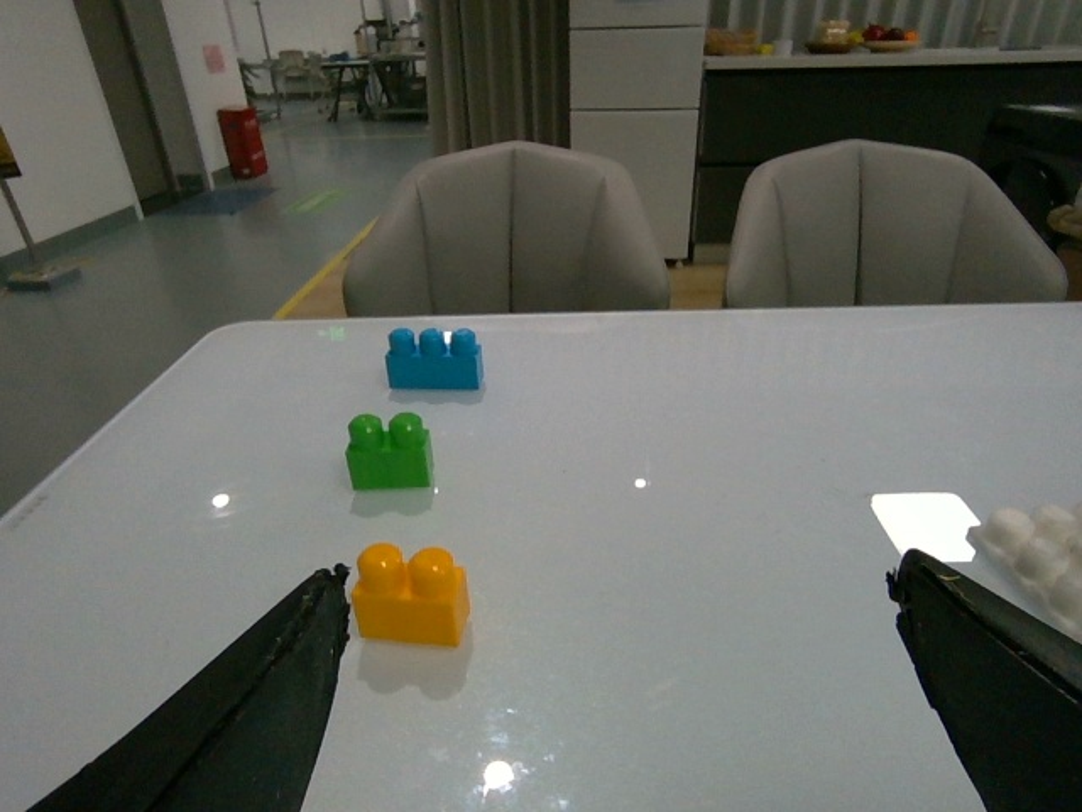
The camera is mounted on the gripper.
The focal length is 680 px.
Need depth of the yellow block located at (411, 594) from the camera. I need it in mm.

Looks like 394 millimeters.

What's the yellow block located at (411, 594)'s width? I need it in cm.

Probably around 6.8 centimeters.

